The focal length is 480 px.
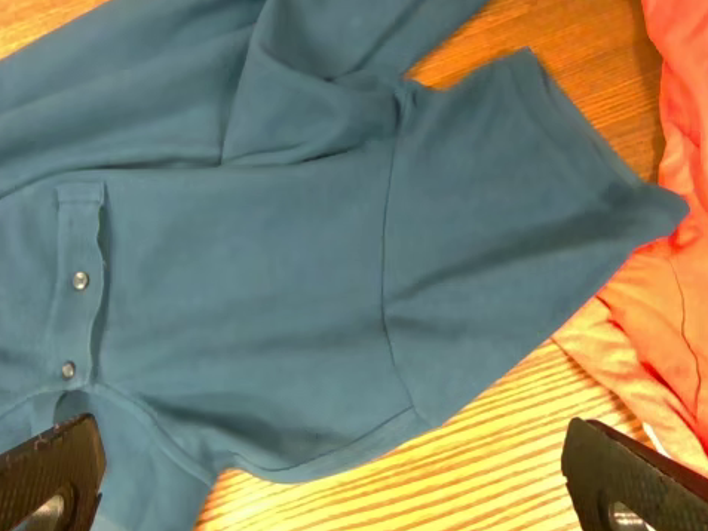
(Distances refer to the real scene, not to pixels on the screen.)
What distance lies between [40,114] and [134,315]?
0.506 feet

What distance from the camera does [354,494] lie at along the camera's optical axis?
298 millimetres

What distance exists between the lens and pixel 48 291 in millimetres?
318

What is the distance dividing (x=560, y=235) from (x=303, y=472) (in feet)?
0.709

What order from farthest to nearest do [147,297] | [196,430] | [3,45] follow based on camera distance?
[3,45], [147,297], [196,430]

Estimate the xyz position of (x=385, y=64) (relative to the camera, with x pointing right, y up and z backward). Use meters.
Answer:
(0.022, 0.142, -0.338)

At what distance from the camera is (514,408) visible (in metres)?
0.303

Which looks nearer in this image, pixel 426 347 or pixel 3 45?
pixel 426 347

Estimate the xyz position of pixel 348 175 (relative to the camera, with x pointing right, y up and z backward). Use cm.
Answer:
(-0.4, 6.0, -32.2)

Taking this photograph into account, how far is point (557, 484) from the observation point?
0.969 feet

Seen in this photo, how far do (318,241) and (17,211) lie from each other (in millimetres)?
208

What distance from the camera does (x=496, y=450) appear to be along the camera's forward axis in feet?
0.983

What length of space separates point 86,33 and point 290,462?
32.1cm

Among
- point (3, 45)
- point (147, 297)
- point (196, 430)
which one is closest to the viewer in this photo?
point (196, 430)

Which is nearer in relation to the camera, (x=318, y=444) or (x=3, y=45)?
(x=318, y=444)

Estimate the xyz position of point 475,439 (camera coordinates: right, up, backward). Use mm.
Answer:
(76, -109, -301)

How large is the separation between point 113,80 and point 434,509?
1.160 ft

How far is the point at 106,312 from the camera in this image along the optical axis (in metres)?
0.315

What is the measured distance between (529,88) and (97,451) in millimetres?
321

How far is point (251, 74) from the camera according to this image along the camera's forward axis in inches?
12.47

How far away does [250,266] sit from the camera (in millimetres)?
319

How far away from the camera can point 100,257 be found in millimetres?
317
